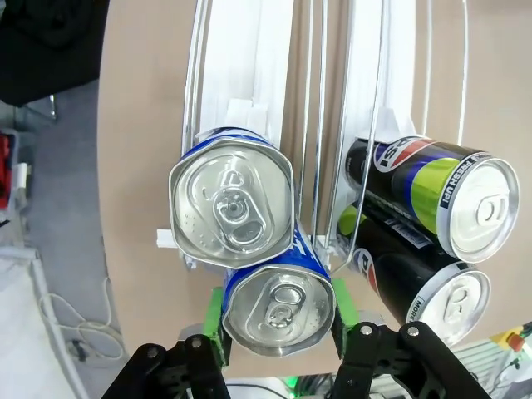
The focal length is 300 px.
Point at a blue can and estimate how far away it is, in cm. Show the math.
Position in the image: (279, 301)
Endpoints: (229, 334), (326, 271)
Size in pixels = sqrt((326 - 229)**2 + (334 - 271)**2) = 116 px
Real size ~ 4.8 cm
Distance = focal length * real size / size in pixels = 300 * 4.8 / 116 = 12.4 cm
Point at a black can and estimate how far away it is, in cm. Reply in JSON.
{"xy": [426, 286], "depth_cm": 13.5}
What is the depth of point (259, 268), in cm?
11.5
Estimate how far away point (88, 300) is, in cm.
122.4
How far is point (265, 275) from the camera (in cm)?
11.5
